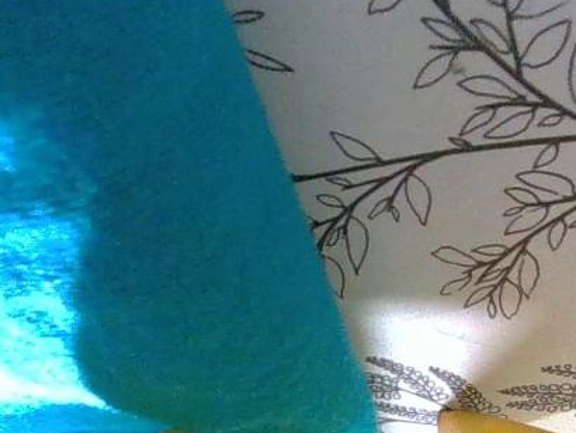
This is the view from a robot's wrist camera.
* **the surface at x=419, y=376 to the surface at x=217, y=422 dist:** 1.2 in
* **the surface at x=94, y=312 distance from viewpoint:** 2.7 in
* **estimated depth of the surface at x=329, y=182:** 2.5 in
